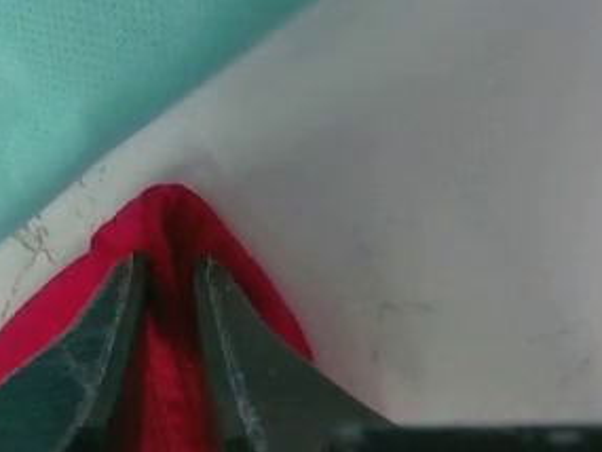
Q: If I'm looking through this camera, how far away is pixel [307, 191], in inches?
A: 6 inches
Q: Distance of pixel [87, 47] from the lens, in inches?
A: 5 inches
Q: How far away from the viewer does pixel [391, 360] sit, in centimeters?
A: 15 centimeters
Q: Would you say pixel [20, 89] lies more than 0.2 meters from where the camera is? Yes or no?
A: no
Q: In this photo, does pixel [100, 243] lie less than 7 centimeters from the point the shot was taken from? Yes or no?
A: no
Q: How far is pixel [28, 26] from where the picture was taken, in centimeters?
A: 14 centimeters
